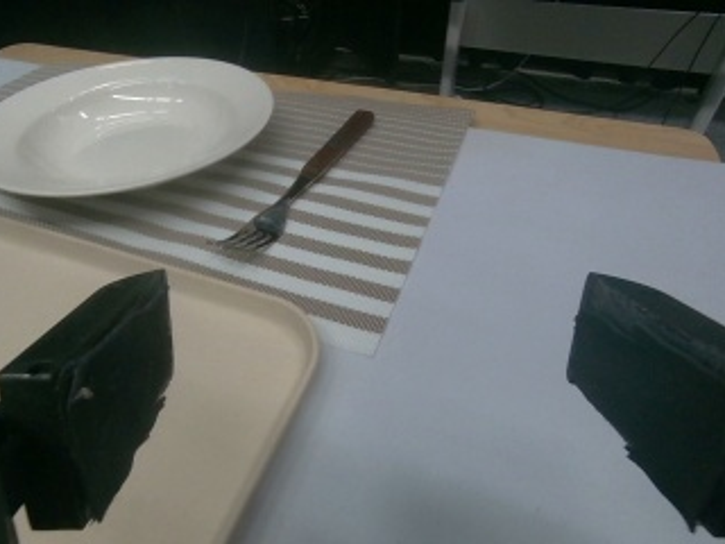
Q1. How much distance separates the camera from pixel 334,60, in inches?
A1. 85.2

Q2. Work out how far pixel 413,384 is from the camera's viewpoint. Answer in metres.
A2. 0.222

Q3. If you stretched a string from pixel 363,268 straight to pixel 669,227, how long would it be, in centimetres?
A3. 18.8

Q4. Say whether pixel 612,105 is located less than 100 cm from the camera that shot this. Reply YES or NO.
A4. NO

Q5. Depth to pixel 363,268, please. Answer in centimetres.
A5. 27.6

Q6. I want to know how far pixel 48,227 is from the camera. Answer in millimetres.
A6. 297

